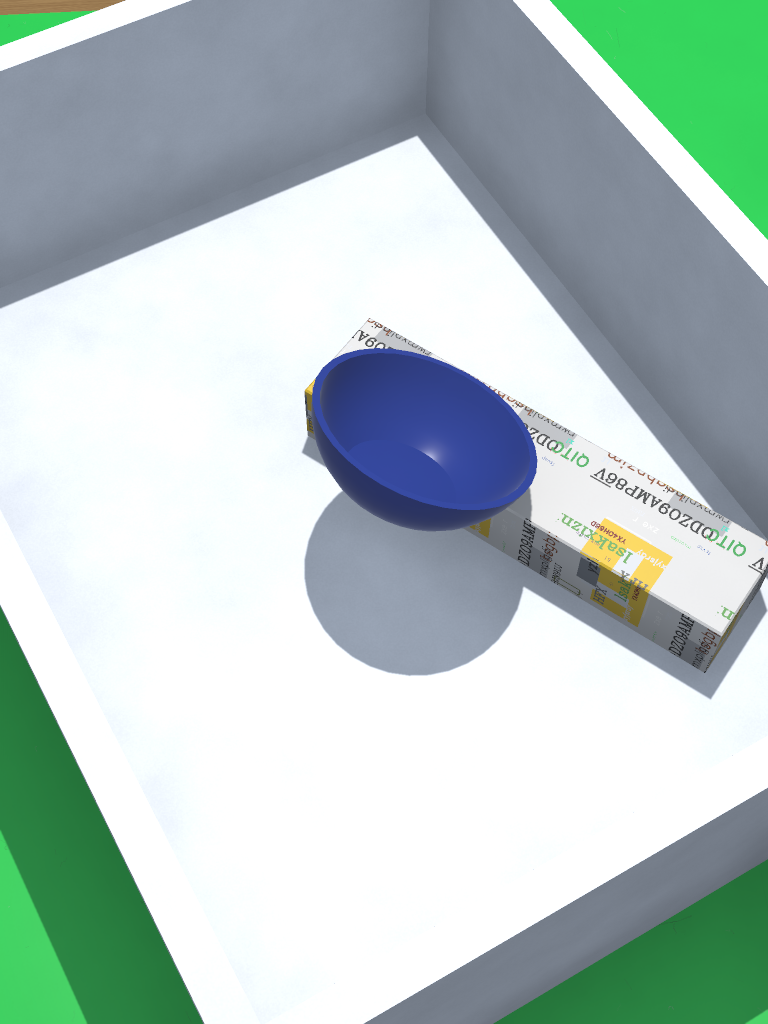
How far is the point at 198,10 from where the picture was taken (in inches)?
24.09

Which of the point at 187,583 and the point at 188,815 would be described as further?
the point at 187,583

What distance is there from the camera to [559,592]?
599 mm

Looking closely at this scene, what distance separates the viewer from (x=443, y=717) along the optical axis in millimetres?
571

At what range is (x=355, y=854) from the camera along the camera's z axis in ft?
1.783

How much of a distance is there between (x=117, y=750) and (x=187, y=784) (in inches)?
4.79

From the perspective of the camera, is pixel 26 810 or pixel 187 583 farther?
pixel 187 583

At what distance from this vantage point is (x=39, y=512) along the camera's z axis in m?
0.617

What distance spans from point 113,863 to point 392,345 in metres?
0.236

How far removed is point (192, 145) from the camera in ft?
2.199

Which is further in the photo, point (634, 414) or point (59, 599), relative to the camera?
point (634, 414)

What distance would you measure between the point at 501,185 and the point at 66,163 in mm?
199

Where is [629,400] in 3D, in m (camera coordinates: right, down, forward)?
(0.107, -0.049, 0.647)

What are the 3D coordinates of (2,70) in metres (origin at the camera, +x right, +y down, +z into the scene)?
(-0.150, -0.174, 0.585)

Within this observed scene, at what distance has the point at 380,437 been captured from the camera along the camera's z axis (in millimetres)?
586

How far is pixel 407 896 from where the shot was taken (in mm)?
536

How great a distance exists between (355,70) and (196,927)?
423 millimetres

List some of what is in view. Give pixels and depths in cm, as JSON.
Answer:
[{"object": "bowl", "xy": [419, 440], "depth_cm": 59.0}]
